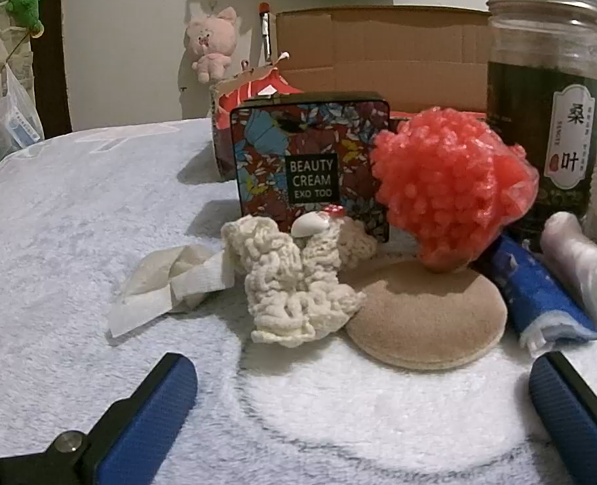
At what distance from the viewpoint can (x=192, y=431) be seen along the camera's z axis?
0.317 feet

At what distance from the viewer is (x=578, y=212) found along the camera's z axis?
149 mm

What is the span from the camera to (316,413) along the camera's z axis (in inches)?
3.92

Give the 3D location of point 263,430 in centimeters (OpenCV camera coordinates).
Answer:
(-1.0, 4.8, 9.6)

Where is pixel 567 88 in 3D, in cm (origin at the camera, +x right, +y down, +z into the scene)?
(10.6, -6.4, 12.7)

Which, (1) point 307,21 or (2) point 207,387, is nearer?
(2) point 207,387

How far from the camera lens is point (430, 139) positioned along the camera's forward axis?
0.110m

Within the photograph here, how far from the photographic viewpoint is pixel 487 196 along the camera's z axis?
0.105 meters

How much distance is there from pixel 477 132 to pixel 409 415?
8.5 centimetres

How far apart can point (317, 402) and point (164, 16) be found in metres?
1.484

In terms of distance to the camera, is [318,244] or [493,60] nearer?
[318,244]

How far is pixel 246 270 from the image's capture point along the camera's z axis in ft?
0.421

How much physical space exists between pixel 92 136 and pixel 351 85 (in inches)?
14.00

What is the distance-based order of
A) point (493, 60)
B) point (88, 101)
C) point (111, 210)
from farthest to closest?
point (88, 101) → point (111, 210) → point (493, 60)

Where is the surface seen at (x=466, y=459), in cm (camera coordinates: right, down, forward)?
(3.8, 5.2, 8.0)

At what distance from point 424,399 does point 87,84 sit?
1.666m

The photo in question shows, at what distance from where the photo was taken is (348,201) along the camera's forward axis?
0.578 feet

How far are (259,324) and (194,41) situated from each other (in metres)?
1.323

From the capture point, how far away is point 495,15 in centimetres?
14.3

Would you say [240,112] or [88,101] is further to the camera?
[88,101]

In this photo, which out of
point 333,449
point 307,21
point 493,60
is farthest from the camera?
point 307,21

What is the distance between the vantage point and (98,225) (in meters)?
0.223

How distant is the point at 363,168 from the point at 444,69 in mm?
366
